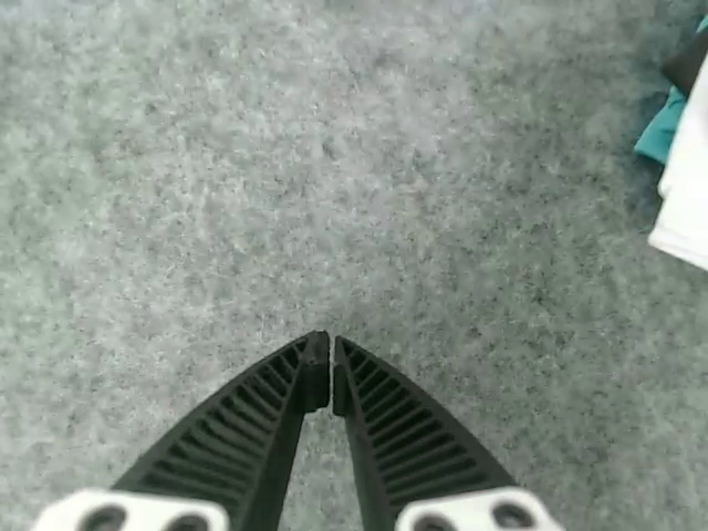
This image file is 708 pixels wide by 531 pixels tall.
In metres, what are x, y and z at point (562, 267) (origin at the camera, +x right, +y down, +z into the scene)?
(0.056, 0.000, 0.141)

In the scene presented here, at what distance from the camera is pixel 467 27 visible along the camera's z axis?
0.490 ft

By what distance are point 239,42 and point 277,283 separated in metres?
0.07

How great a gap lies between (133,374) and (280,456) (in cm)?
6.6

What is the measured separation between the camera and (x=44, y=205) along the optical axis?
0.14 m

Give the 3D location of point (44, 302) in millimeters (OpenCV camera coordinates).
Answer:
(-91, 10, 141)

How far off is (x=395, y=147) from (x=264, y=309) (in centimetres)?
6.0

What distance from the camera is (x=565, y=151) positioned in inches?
5.71

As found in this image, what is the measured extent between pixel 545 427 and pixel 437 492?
7.0 cm

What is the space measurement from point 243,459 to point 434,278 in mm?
75

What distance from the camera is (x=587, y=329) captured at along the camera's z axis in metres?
0.14

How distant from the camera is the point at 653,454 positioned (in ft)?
0.44

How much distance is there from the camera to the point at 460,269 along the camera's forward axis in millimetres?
142

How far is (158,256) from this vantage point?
143 millimetres

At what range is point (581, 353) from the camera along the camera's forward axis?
5.46 inches

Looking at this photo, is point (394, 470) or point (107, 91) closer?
point (394, 470)

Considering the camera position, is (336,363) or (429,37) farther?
(429,37)

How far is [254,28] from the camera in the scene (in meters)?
0.15

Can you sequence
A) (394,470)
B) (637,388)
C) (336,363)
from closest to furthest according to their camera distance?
(394,470) → (336,363) → (637,388)

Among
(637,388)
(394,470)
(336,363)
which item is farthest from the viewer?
(637,388)

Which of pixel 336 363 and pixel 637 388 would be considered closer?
pixel 336 363

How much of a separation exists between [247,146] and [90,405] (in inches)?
3.33

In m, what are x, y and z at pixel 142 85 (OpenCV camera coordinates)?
(-0.066, -0.053, 0.148)
